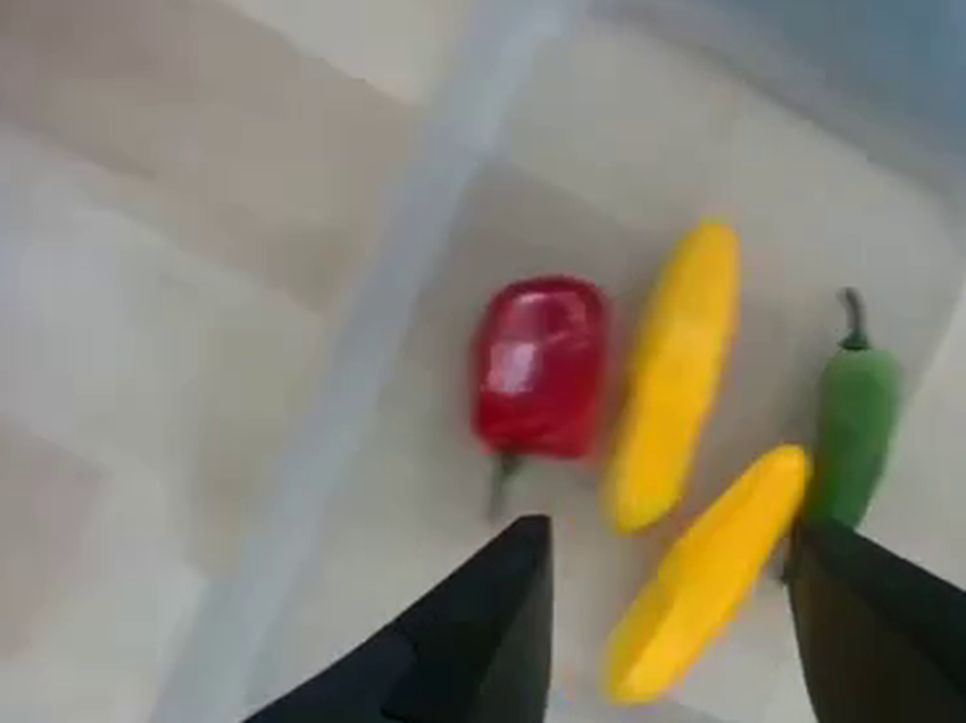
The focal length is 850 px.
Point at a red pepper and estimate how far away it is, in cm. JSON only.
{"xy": [539, 348], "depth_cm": 15.4}
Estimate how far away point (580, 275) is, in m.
0.177
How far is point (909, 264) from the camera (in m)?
0.193
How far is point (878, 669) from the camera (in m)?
0.084
